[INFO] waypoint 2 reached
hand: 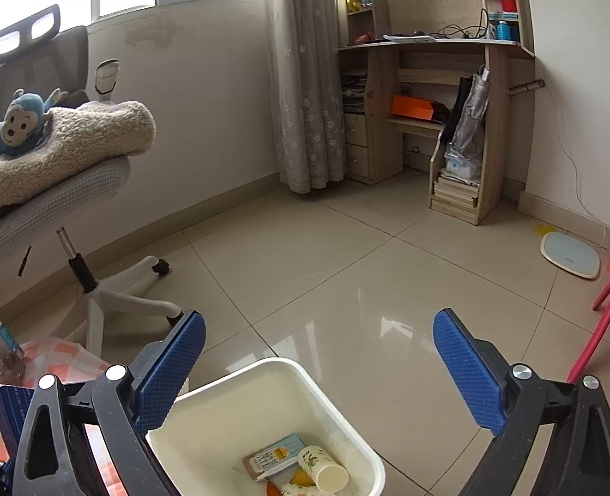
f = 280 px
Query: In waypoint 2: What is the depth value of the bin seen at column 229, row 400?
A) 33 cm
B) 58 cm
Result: A) 33 cm
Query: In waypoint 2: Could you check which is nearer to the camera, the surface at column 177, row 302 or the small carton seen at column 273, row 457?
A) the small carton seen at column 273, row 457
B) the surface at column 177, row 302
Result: A) the small carton seen at column 273, row 457
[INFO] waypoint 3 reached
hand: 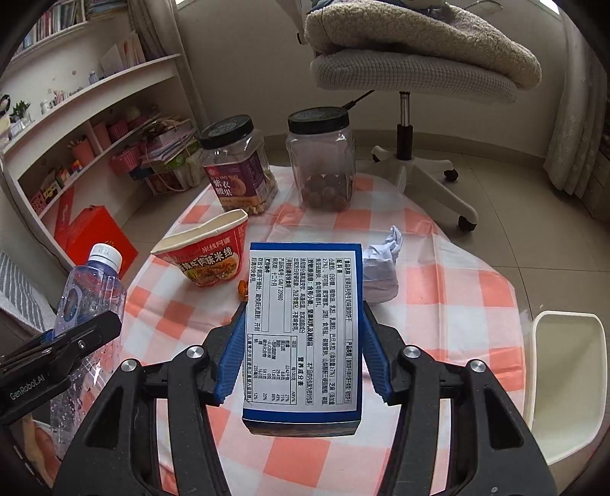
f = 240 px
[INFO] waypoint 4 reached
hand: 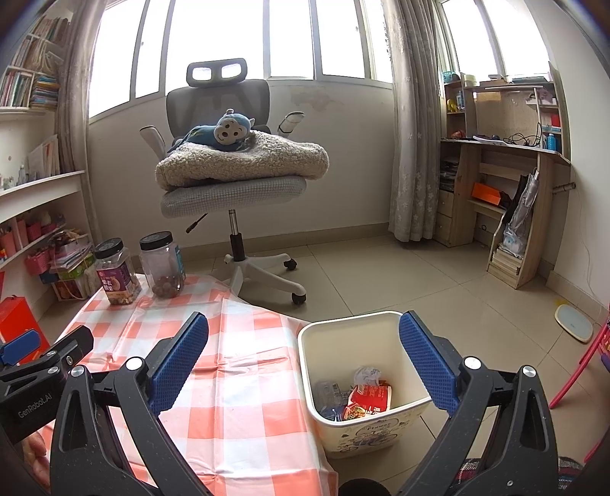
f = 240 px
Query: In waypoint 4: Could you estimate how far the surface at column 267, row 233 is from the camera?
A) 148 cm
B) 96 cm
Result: A) 148 cm
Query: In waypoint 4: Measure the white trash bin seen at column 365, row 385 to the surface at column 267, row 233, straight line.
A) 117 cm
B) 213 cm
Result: A) 117 cm
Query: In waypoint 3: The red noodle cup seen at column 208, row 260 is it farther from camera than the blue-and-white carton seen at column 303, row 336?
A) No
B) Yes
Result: B) Yes
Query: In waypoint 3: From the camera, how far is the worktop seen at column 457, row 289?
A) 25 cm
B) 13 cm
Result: A) 25 cm
